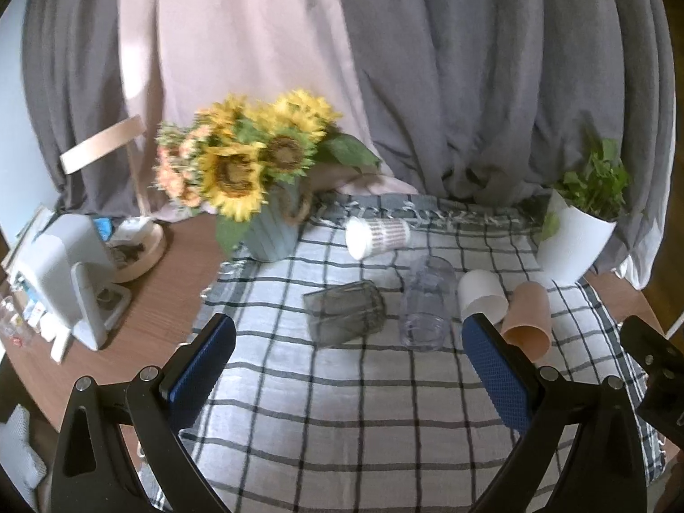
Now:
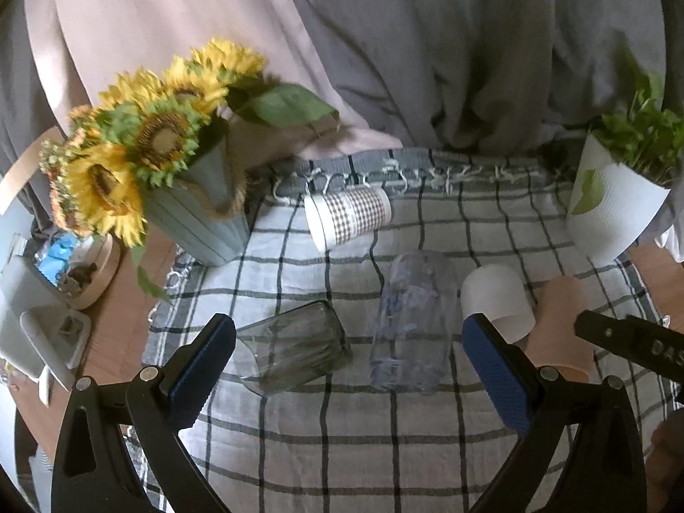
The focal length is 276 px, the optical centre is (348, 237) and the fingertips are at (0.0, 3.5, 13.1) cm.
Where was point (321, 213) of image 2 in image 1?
[364, 229]
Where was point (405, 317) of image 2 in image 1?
[421, 300]
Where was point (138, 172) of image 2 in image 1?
[267, 169]
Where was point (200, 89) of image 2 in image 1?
[298, 126]
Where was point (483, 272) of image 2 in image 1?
[474, 273]
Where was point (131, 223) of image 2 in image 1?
[245, 204]
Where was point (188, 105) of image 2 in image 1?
[303, 136]
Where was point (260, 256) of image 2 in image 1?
[308, 258]
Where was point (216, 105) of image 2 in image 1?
[317, 141]
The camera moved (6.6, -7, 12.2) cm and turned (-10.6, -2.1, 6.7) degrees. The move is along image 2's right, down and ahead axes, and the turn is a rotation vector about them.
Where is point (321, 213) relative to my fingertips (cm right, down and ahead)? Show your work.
In image 1: (364, 229)
Lens distortion: small
Without the rotation = (364, 229) rotated by (10.6, 2.1, -6.7) degrees = (371, 175)
Disparity in x = 371 - 321 = 50 px
Pixels from centre = 371 - 348 = 23 px
Depth = (focal length * move right - pixels from centre * move ahead) / disparity = (276 * 6.6 - 23 * 12.2) / 50 = (1821.6 - 280.6) / 50 = 1541 / 50 = 30.8 cm
Right of the camera = (x - centre x) * depth / focal length = (321 - 348) * 30.8 / 276 = -3.0 cm
Down from the camera = (y - centre y) * depth / focal length = (213 - 237) * 30.8 / 276 = -2.7 cm
Offset = (right, down, depth) - fingertips = (-3.0, -2.7, 30.8) - (0.0, 3.5, 13.1) = (-3.0, -6.2, 17.7) cm
Between the fingers? no
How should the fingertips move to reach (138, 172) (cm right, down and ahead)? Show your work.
In image 1: (267, 169)
Lens distortion: too large to triangulate
Depth by eye: about 15.8 cm
Right of the camera: about -15.7 cm
Down from the camera: about -4.9 cm
Offset = (right, down, depth) - fingertips = (-15.7, -4.9, 15.8) - (0.0, 3.5, 13.1) = (-15.7, -8.4, 2.7) cm
Between the fingers? no
